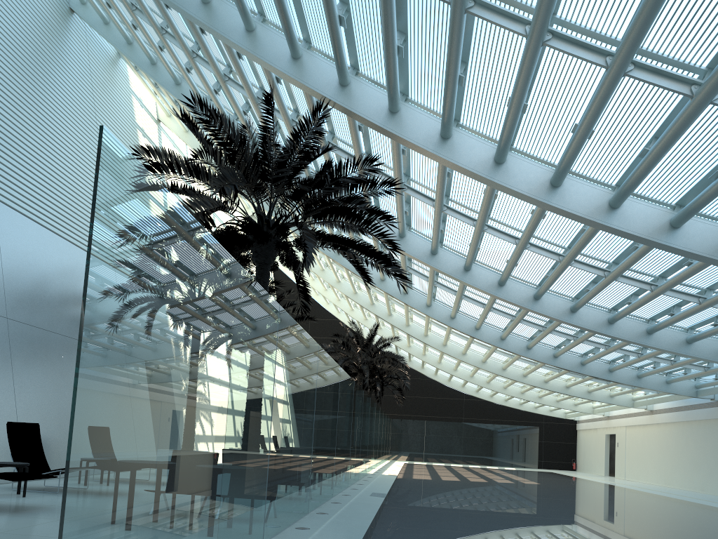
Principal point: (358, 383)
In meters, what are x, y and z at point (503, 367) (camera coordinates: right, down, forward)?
(6.40, -0.71, 27.04)

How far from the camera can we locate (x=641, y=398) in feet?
84.8

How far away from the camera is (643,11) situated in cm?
575

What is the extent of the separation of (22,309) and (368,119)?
8232 millimetres

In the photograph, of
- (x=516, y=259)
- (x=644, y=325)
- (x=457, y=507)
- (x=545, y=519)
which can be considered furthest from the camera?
(x=644, y=325)

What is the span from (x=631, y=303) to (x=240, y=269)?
36.0ft

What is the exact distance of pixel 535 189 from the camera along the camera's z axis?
31.6 feet

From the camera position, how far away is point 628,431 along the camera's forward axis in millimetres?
29775

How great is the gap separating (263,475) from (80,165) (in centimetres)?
1376

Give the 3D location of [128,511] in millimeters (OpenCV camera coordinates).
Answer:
(-1305, 724, 3462)

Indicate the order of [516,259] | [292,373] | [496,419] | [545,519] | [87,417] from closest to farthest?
[87,417], [292,373], [545,519], [516,259], [496,419]

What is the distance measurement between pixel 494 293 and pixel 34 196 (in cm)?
1121

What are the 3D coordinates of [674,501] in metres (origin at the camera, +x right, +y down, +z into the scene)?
(9.04, 3.38, 17.50)

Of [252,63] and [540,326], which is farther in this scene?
[540,326]

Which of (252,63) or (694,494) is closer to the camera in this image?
(252,63)

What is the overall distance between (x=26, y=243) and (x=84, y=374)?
40.8 ft

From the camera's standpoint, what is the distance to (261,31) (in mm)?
10307

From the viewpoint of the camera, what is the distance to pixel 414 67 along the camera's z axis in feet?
29.9

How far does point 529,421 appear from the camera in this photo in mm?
39508

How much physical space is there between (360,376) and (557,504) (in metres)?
15.8

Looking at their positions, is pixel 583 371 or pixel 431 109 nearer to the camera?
pixel 431 109

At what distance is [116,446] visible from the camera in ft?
10.8

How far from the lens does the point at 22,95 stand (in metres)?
14.2
